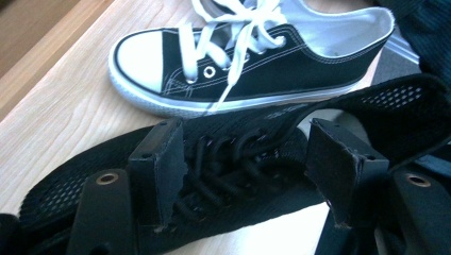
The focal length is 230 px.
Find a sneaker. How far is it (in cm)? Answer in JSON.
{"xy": [276, 54], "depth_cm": 19.4}
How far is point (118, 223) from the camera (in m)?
0.05
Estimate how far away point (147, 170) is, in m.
0.07
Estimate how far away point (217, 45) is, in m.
0.20
